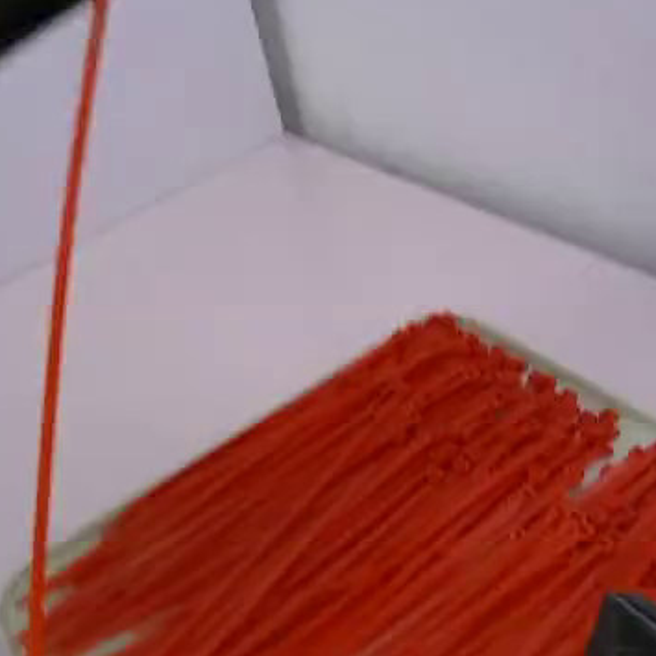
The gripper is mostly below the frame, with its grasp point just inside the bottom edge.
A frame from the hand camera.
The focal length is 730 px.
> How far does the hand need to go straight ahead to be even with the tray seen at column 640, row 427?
29.6 cm ahead.
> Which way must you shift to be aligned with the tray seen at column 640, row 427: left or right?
Right, judging by the image.
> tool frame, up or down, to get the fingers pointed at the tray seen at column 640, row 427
The gripper should go down.
